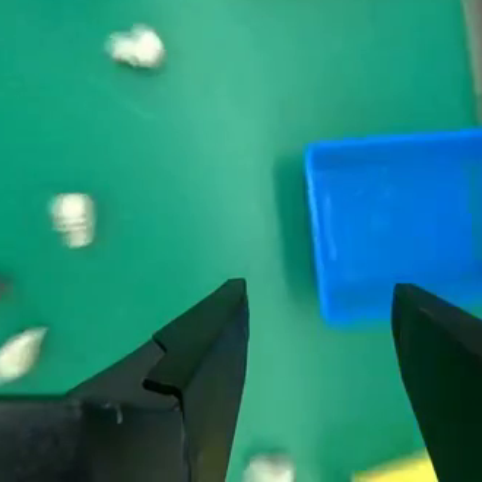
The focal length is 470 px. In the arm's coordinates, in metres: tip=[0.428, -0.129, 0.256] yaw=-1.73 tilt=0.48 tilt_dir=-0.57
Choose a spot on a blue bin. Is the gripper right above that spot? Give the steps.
Blue bin: pixel (419, 222)
Spot straight below the gripper: (228, 272)
Error right in the image ~ 0.142 m
Error up in the image ~ 0.037 m
Image right, in the arm's axes = (cos(yaw), sin(yaw)) = (cos(-1.73), sin(-1.73)) = (-0.159, -0.987)
Image up, in the arm's axes = (-sin(yaw), cos(yaw)) = (0.987, -0.159)
Move = error right * image right + error up * image up = 0.142 * (-0.159, -0.987) + 0.037 * (0.987, -0.159) = (0.014, -0.146) m
Target = tip + move = (0.428, -0.129) + (0.014, -0.146) = (0.442, -0.275) m
Length of the move = sqrt(0.014**2 + (-0.146)**2) = 0.147 m
Lined up (within 0.02 m)? 0.147 >= 0.02, so no
